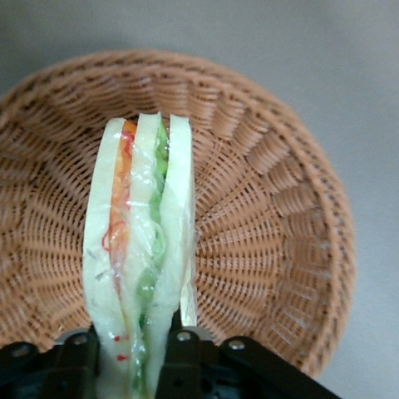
What is the distance between the camera and the spot at pixel [4, 260]? Measure in inches.
Answer: 10.1 inches
What is the distance between the camera and the sandwich at [138, 249]? Measure in inches.
Answer: 4.9 inches
What is the distance between the camera and the spot at pixel [325, 100]? Measure in inches.
Answer: 10.1 inches
What is the distance between the camera and the spot at pixel [374, 379]? Measure in inches.
Answer: 11.6 inches
What is the distance between the camera and the spot at pixel [117, 352]? Measure in inches.
Answer: 4.7 inches
What is the distance between the camera and the spot at pixel [189, 102]? Measure in inches.
Answer: 8.8 inches
Would the spot at pixel [350, 42] be farther from the viewpoint than the spot at pixel [366, 371]? Reply YES or NO.
Answer: NO
